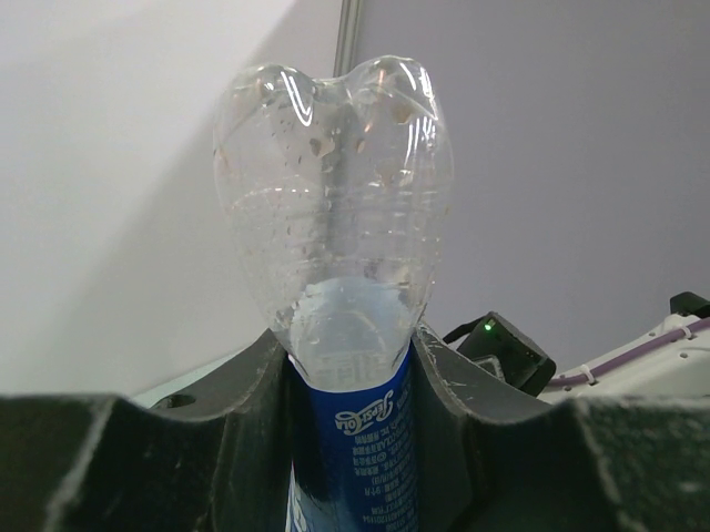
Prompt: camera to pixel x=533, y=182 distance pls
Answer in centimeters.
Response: 71.0 centimeters

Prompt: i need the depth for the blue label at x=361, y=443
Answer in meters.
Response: 0.099 meters

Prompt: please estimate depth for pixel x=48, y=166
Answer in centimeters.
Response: 57.6 centimeters

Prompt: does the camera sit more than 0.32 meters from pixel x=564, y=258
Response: yes

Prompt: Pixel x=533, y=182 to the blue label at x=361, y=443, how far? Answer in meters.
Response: 0.699 meters

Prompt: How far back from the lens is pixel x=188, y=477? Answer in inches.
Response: 2.1 inches

